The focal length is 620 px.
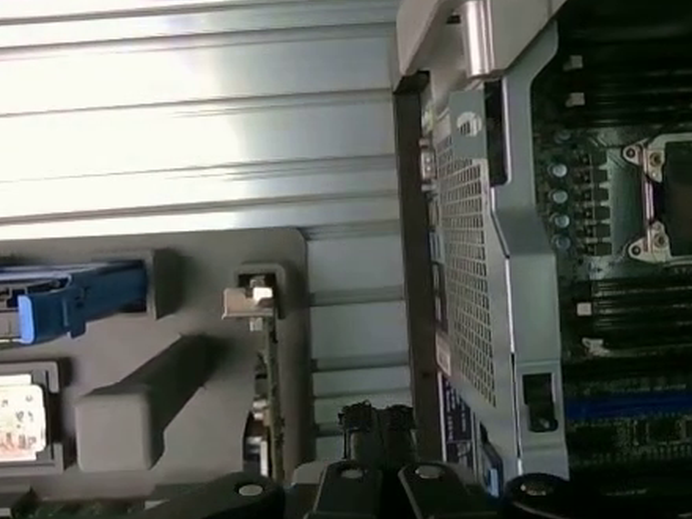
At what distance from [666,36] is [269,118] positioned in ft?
0.761

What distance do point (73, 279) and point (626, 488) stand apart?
32.3 cm

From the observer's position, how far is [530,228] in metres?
0.213

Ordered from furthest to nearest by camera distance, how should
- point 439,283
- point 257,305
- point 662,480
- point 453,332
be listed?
point 662,480 > point 439,283 > point 453,332 > point 257,305

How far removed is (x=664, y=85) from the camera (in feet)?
1.147

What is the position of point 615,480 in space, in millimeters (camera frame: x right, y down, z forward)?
(157, 129, 363)

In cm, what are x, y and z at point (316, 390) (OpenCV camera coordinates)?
(-1.8, 7.9, 37.6)

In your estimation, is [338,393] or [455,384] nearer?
[455,384]

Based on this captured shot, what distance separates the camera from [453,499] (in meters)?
0.101

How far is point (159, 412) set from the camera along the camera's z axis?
24.1 centimetres

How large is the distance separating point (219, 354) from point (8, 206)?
0.155 meters

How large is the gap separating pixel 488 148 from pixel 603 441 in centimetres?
22.6

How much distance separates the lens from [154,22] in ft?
1.189

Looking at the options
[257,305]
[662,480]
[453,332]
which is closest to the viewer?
[257,305]

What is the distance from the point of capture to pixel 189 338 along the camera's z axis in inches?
14.04

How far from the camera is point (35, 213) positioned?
0.368 metres

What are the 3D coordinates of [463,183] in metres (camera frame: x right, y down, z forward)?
(0.049, -0.032, 0.260)

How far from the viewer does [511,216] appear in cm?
21.7

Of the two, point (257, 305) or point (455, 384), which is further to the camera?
point (455, 384)

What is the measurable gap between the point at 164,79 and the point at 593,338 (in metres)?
0.290

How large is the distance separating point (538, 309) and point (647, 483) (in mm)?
225

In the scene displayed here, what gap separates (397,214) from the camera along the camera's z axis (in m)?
0.370

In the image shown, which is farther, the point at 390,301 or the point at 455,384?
the point at 390,301
